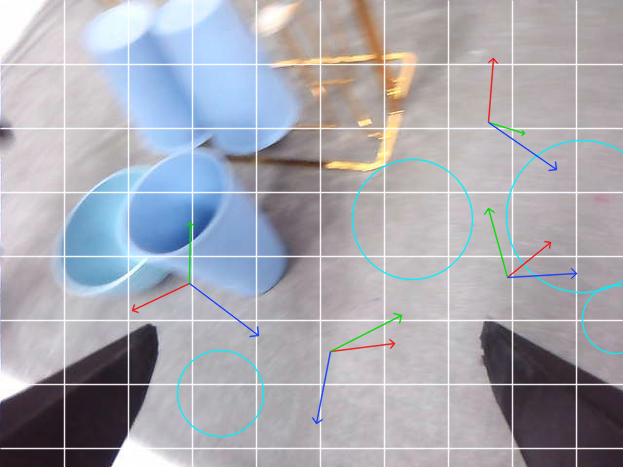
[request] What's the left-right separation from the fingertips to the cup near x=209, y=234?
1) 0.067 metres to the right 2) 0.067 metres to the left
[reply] 2) 0.067 metres to the left
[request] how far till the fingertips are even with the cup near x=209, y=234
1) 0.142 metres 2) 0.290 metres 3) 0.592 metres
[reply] 1) 0.142 metres
